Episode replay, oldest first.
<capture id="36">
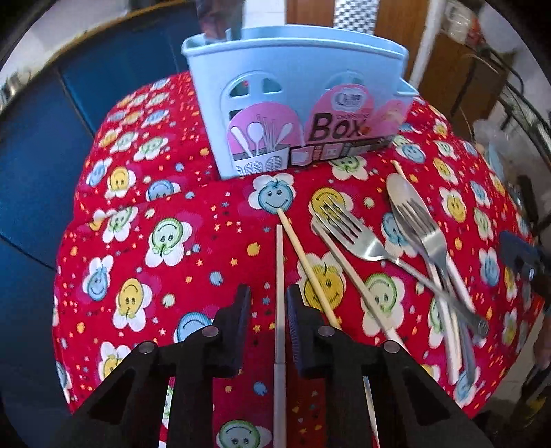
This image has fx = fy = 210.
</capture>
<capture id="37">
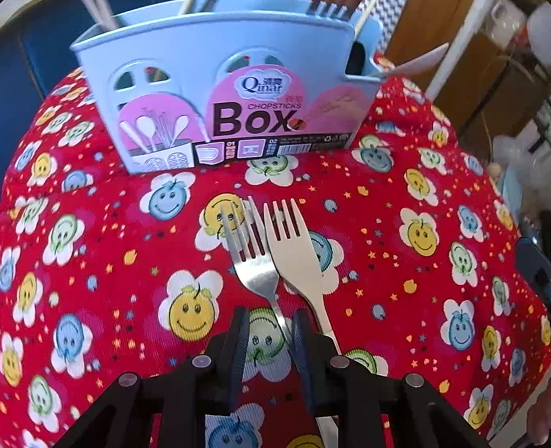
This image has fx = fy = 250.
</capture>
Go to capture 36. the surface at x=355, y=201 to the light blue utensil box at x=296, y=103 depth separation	3.7 cm
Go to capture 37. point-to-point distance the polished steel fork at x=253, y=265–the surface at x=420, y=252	11.5 cm
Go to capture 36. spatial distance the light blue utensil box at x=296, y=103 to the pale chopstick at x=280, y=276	11.0 cm
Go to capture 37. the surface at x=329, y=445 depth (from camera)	8.8 cm
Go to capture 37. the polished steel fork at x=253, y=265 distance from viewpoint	13.5 cm
